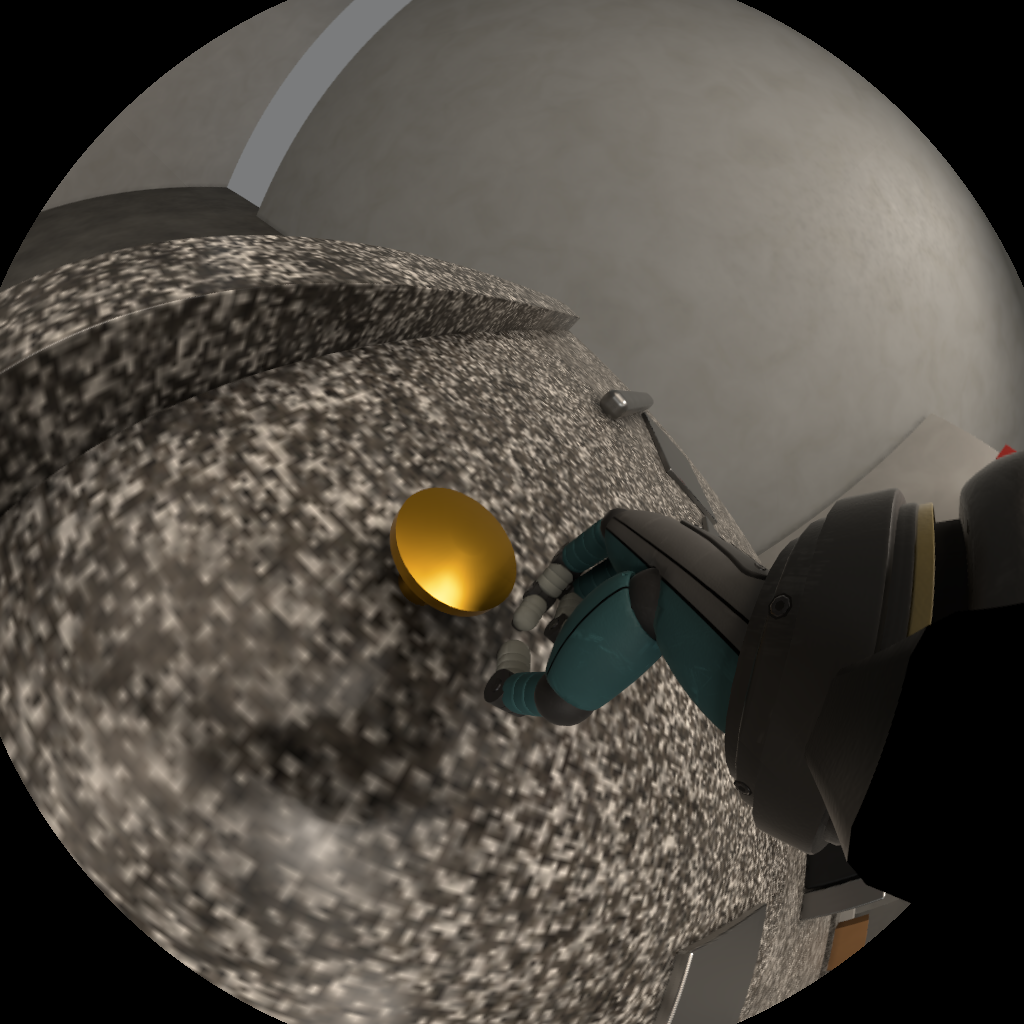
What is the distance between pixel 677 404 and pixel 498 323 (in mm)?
1779

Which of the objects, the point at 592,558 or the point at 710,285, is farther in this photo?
the point at 710,285

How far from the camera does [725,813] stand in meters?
0.18

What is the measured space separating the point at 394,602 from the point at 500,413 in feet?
0.73

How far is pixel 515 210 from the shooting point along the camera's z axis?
1.50 m

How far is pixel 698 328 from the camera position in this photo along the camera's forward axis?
1.56 meters

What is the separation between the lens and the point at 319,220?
5.831 feet

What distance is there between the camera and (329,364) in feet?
0.65

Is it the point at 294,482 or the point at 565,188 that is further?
the point at 565,188

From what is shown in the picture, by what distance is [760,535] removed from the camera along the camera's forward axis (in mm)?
2029

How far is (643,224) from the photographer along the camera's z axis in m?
1.34

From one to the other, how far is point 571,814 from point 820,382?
8.172 ft

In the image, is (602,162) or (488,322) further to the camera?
(602,162)

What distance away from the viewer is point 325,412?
0.569 ft

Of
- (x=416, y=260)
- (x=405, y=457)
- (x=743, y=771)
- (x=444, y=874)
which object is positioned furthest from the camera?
(x=416, y=260)

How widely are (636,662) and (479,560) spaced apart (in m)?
0.07

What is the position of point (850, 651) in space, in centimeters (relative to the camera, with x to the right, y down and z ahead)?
(3.7, 1.5, 2.1)

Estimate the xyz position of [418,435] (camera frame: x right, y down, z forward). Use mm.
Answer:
(-63, -52, 217)

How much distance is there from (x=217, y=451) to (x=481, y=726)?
7.00 inches

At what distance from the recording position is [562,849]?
0.345 ft

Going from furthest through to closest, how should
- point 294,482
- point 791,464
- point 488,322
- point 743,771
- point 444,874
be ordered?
point 791,464, point 488,322, point 294,482, point 444,874, point 743,771

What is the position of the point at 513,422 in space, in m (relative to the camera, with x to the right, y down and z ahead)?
(0.001, -0.087, 0.318)

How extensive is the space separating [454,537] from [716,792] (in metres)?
0.33
